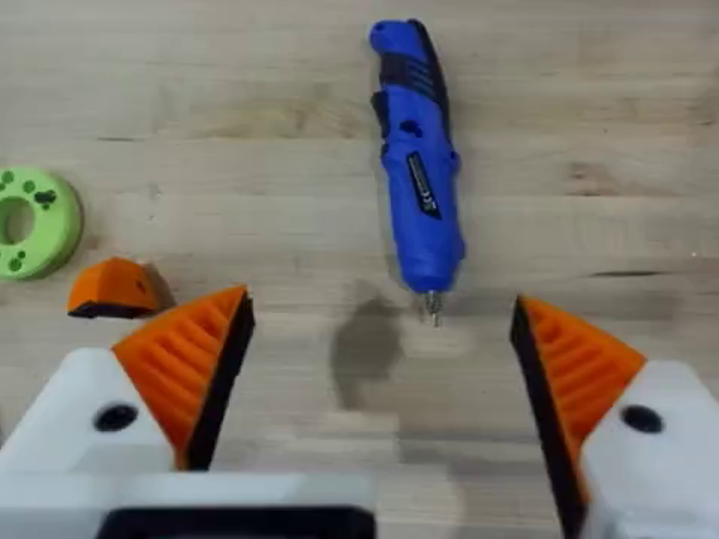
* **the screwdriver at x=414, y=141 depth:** 38.6 cm
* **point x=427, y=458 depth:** 39.7 cm
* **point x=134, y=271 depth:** 40.8 cm
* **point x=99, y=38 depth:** 46.1 cm
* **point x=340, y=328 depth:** 41.4 cm
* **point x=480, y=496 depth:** 39.0 cm
